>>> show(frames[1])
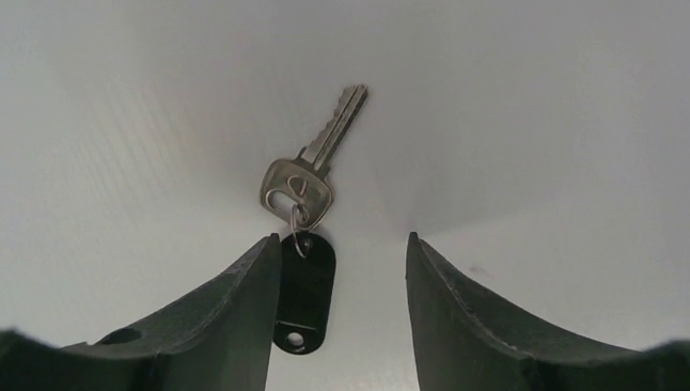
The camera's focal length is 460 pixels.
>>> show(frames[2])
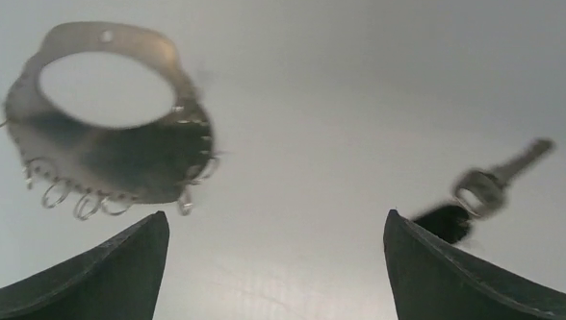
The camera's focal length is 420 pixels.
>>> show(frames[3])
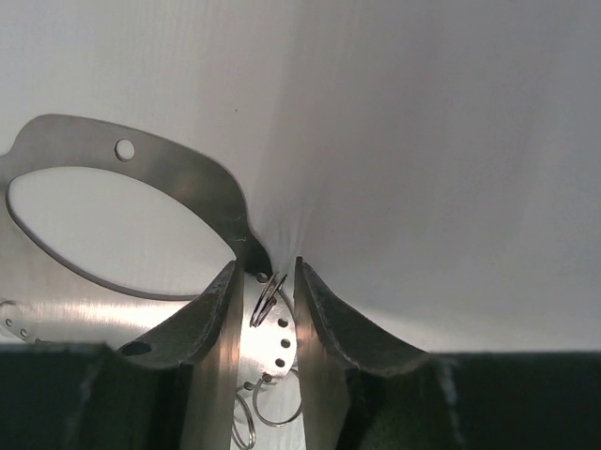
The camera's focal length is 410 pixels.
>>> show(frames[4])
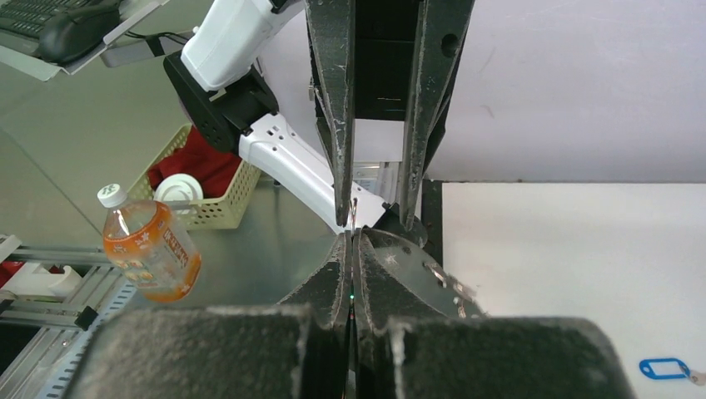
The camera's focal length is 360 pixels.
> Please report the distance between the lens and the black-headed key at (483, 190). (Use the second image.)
21.9cm.
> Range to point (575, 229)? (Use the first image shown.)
15.2cm.
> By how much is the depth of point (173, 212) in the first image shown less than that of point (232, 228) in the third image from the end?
9.4cm.
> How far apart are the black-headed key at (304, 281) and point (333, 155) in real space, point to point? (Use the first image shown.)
4.7cm.
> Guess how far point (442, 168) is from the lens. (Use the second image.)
22.5cm.
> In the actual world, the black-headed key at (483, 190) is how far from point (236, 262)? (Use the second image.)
15.2cm.
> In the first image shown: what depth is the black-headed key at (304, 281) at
16.6cm.
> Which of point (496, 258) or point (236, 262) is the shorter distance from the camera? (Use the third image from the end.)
Point (496, 258).
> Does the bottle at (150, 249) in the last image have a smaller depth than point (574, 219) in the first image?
No.
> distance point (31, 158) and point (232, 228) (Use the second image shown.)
16.9cm.
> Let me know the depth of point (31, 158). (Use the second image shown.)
30.8cm.
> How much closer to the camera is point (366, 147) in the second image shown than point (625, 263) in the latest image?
27.8cm.
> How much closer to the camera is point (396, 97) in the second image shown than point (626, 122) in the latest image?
38.6cm.
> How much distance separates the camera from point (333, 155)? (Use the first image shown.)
15.7cm.
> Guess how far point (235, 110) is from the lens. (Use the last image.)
43.1cm.
